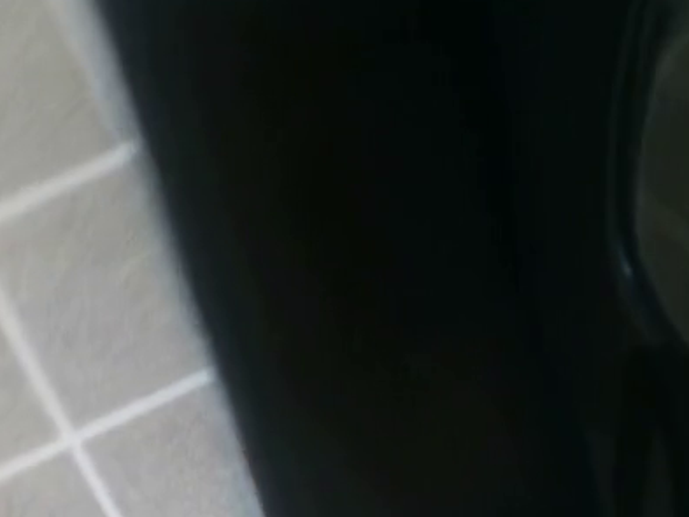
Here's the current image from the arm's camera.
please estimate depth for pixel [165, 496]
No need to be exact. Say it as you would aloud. Two hundred forty-two millimetres.
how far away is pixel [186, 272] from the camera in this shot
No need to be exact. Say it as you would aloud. Two hundred twenty-seven millimetres.
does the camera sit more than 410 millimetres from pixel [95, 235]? Nope.
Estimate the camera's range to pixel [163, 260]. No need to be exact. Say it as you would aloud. Two hundred twenty-six millimetres.
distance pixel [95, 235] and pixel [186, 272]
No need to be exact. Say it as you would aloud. Twenty-one millimetres.
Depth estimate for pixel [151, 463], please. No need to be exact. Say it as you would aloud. Two hundred forty millimetres.
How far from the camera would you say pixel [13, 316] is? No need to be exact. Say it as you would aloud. Two hundred thirty millimetres.
